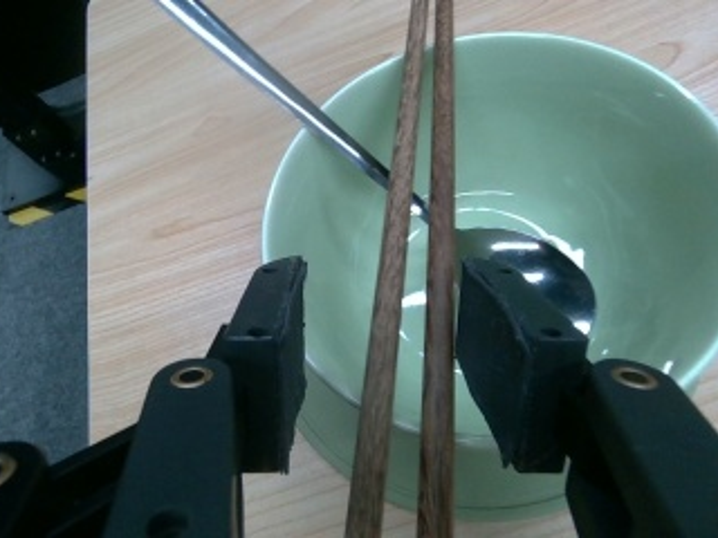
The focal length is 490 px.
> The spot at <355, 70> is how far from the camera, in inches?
around 10.0 inches
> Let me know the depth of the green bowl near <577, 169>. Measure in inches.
around 6.5 inches
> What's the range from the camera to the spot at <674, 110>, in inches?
around 5.2 inches
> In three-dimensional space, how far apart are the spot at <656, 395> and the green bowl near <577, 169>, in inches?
around 4.6 inches
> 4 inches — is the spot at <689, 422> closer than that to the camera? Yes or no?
yes
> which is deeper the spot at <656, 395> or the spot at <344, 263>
the spot at <344, 263>
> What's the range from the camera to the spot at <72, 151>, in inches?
around 45.6 inches
